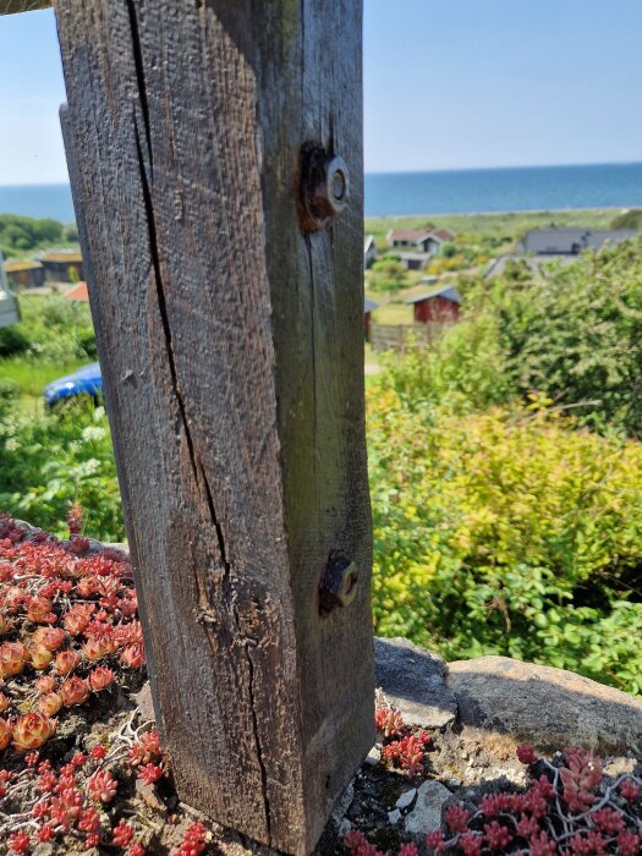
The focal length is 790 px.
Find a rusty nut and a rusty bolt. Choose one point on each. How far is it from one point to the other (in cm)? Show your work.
Rusty nut: at (338, 583), depth ≈ 47.2 cm
Rusty bolt: at (322, 188), depth ≈ 45.1 cm
Offset across the image ≈ 23.1 cm
Depth offset = 47.2 - 45.1 = 2.1 cm
Distance = √(offset across the image² + depth offset²) = √(23.1² + 2.1²) = 23.2 cm
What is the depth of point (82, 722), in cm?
51.7
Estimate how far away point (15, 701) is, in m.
0.521
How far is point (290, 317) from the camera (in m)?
0.455
